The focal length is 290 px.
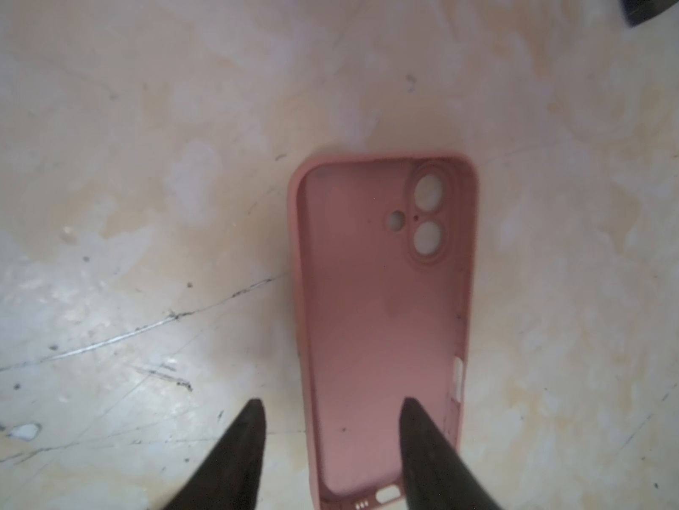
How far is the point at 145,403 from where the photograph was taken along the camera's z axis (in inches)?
3.96

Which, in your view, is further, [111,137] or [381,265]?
[381,265]

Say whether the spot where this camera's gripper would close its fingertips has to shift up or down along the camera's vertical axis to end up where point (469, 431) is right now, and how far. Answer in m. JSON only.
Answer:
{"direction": "down", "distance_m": 0.040}

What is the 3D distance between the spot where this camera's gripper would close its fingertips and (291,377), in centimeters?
2.8

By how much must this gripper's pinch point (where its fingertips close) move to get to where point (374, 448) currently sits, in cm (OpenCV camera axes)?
(2.0, 3.7, 4.6)

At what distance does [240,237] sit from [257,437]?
6.0 cm

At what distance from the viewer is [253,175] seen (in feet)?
0.317

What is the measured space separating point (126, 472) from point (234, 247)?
0.088 metres

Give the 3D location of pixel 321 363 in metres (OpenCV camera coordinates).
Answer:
(-0.008, 0.042, 0.121)

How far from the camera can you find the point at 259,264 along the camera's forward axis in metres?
0.104

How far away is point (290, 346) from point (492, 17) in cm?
14.5

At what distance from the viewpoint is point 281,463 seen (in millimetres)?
124

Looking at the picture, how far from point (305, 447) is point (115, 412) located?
0.075m

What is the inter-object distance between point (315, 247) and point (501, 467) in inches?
6.87

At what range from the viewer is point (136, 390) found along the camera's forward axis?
3.89 inches

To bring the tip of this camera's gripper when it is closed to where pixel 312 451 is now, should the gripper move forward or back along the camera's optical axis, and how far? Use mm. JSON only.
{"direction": "forward", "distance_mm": 32}

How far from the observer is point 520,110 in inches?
4.99

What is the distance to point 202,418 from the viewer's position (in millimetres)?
109

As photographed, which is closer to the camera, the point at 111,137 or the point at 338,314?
the point at 111,137

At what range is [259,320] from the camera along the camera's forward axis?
108 mm

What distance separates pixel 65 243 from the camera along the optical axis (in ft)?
0.273

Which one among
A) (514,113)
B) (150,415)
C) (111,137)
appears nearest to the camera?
(111,137)

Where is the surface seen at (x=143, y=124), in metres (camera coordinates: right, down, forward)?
(-0.059, -0.036, 0.084)

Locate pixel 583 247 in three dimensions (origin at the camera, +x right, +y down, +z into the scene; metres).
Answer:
(0.131, -0.004, 0.159)

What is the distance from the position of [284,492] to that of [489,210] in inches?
5.91

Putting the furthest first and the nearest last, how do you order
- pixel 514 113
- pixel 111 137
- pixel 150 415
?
pixel 514 113 > pixel 150 415 > pixel 111 137
